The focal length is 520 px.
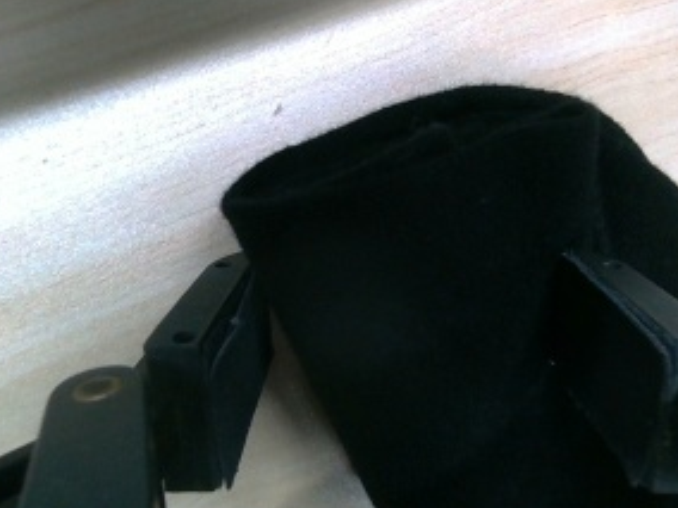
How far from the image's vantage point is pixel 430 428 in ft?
0.299

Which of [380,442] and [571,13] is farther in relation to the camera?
[571,13]

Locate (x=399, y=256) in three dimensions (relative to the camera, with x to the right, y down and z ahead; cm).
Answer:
(1.0, 0.0, 8.8)

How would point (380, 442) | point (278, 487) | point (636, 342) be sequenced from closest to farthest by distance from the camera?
point (636, 342), point (380, 442), point (278, 487)

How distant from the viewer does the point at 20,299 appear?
100 mm

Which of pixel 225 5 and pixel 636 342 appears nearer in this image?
pixel 636 342

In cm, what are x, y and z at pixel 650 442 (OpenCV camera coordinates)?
(4.2, 2.5, 6.7)

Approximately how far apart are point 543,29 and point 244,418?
10.9 centimetres

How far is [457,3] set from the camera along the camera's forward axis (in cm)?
11.5

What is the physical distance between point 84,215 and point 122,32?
3.6 cm

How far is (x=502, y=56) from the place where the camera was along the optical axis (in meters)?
0.119

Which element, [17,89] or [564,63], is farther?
[564,63]

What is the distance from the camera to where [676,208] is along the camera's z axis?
0.112 metres

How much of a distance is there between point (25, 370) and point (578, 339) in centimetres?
10.3

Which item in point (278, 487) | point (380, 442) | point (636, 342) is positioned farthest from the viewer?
point (278, 487)

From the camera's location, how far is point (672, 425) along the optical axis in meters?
0.066

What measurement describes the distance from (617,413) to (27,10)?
121 millimetres

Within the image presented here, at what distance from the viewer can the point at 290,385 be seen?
0.113m

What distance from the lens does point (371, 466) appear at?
0.303 feet

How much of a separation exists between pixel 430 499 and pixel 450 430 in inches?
0.54

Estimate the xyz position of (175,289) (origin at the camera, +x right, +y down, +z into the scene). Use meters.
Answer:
(-0.033, 0.007, 0.107)

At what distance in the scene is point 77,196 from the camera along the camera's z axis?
0.330 feet

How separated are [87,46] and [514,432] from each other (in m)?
0.108
